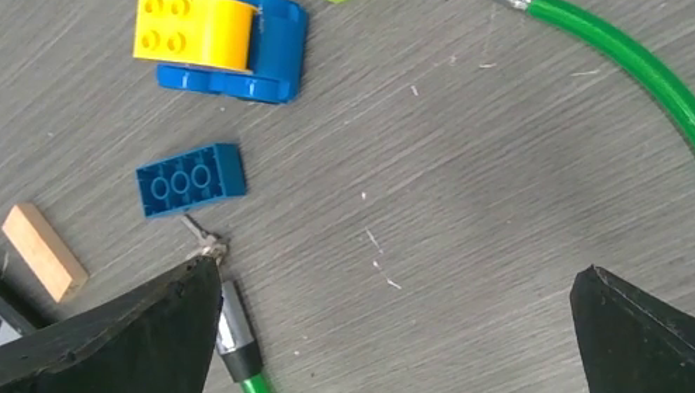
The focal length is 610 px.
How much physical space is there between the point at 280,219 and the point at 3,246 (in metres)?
0.249

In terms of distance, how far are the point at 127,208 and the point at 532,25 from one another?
0.284 metres

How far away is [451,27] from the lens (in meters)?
0.306

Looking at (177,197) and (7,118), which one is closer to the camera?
(177,197)

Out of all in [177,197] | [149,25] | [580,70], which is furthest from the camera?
[177,197]

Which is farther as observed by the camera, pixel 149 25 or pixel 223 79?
pixel 223 79

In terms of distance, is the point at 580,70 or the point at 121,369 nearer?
the point at 121,369

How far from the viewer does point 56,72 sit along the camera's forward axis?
0.444 metres

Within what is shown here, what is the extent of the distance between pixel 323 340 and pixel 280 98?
0.454 ft

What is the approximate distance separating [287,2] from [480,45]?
107mm

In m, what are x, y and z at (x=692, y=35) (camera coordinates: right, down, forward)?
(0.152, -0.071, 0.254)

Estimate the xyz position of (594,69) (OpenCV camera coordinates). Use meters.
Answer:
(0.116, -0.060, 0.274)

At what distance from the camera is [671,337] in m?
0.090

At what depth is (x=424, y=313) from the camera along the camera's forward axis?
320mm

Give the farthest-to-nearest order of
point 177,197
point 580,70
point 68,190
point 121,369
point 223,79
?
point 68,190
point 177,197
point 223,79
point 580,70
point 121,369

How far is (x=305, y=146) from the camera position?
13.80 inches

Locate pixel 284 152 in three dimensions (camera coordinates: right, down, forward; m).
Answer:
(-0.036, -0.025, 0.358)

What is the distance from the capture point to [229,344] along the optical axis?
36.3 cm

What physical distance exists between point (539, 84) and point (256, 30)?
5.69 inches

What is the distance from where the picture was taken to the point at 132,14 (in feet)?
1.339

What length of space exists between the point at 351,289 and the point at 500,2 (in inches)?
6.74

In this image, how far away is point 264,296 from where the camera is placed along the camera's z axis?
1.210 ft

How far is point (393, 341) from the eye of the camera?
12.97 inches
